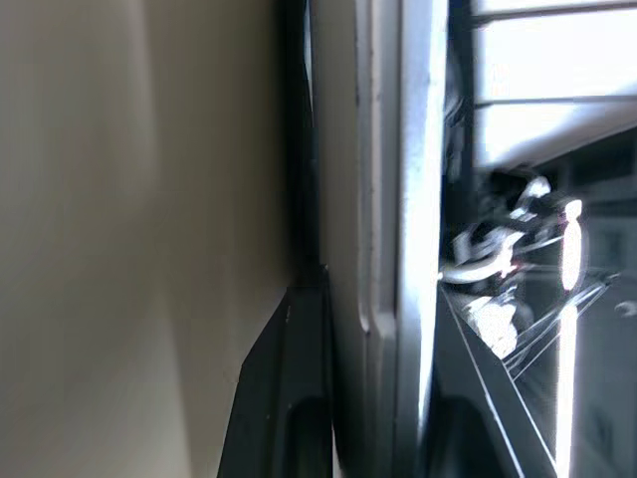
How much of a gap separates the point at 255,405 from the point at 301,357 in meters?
0.010

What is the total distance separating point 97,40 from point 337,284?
6.1cm

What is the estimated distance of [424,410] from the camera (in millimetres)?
61

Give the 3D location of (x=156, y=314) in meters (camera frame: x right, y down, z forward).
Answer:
(-0.035, 0.016, 0.084)

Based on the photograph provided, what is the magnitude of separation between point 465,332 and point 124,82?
0.263ft

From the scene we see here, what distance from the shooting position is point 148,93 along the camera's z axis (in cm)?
7.8

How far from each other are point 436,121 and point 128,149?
2.26 inches

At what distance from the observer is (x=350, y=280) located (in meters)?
0.061

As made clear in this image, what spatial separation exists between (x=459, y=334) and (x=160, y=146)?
70 millimetres

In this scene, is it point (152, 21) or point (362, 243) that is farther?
point (152, 21)

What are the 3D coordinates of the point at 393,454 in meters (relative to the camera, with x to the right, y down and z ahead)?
(0.012, 0.034, 0.062)

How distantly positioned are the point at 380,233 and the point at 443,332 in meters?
0.027

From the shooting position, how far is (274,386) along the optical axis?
6.1cm

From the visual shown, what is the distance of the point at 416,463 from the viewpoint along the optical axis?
6.3cm

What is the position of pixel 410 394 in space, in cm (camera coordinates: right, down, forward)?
(1.4, 2.4, 6.0)

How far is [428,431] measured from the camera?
0.063m

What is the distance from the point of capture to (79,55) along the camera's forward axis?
0.217 feet

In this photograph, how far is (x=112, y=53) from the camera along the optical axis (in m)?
0.071

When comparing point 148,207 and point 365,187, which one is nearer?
point 365,187

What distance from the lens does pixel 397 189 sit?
5.5 centimetres

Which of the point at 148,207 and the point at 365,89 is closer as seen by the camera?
the point at 365,89
